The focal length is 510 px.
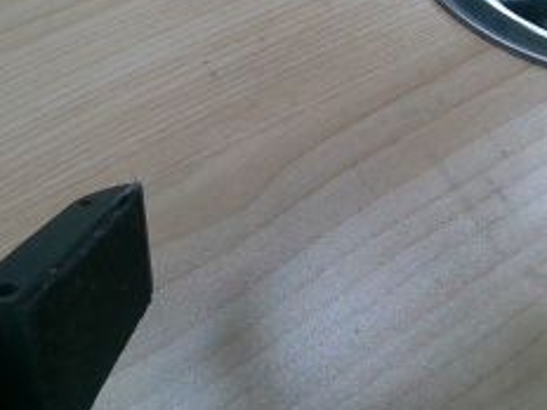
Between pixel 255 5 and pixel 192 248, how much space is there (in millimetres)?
83

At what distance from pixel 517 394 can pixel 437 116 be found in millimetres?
72

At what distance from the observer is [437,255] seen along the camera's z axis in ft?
0.41

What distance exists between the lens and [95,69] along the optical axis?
16.9cm

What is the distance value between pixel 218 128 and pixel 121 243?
0.234ft

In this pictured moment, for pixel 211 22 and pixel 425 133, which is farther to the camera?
pixel 211 22

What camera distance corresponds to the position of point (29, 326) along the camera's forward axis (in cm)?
6.4

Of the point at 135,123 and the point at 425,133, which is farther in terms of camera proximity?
the point at 135,123

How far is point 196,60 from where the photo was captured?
16.2 centimetres

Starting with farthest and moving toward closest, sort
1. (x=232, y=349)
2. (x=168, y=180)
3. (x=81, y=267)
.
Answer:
(x=168, y=180) > (x=232, y=349) > (x=81, y=267)

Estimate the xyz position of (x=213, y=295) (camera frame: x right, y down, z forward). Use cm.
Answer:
(-1.5, 2.3, 13.2)

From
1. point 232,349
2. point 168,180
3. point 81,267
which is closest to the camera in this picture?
point 81,267

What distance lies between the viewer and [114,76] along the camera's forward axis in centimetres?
16.6

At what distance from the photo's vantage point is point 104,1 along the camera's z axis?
0.18 m

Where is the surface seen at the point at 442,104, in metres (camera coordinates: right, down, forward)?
(0.047, -0.028, 0.139)

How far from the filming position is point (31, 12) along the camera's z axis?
18.4cm

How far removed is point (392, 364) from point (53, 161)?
0.11 metres

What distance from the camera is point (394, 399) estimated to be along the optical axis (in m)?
0.11

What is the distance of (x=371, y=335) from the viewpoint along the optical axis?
0.12 metres

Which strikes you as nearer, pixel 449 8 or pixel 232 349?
pixel 232 349

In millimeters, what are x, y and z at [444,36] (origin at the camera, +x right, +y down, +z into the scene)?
(51, -51, 147)

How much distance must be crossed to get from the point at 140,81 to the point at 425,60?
0.290ft

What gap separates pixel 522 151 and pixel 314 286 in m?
0.07
